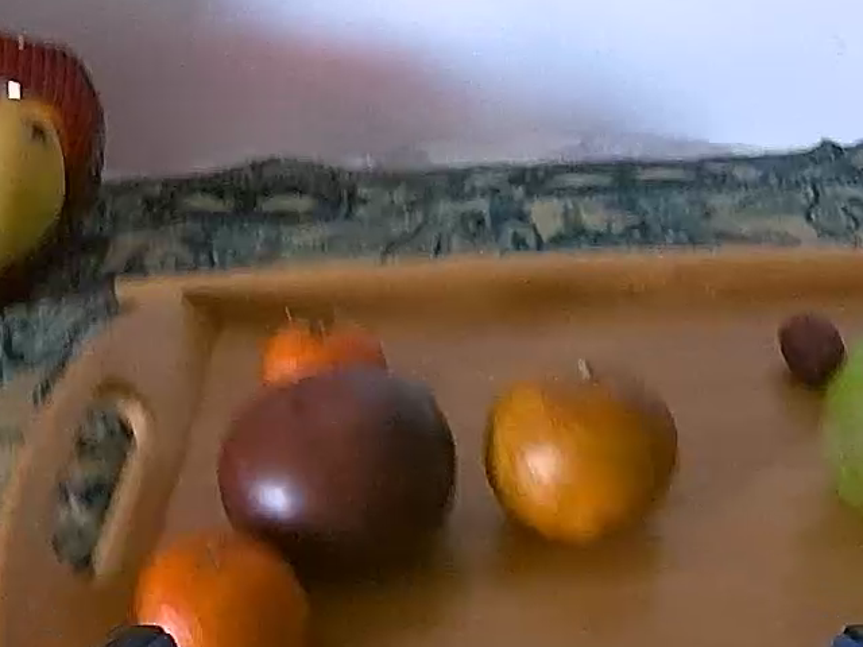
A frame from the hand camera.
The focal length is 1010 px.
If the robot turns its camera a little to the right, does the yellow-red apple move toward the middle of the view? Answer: yes
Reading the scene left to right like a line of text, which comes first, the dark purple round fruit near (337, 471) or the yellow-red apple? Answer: the dark purple round fruit
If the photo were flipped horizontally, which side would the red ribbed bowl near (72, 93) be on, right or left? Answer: right
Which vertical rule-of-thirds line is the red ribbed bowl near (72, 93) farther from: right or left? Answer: right
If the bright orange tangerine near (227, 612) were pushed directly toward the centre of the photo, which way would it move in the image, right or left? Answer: right
